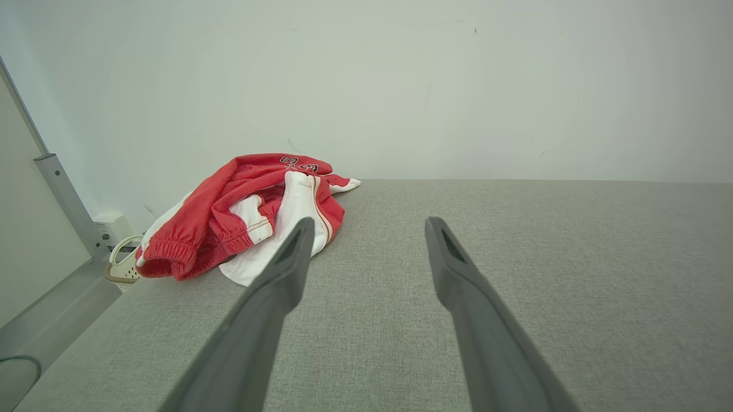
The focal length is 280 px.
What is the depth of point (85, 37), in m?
0.589
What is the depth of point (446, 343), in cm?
19.7
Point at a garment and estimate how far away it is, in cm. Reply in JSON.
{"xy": [225, 216], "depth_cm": 26.2}
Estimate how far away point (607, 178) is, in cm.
60.2
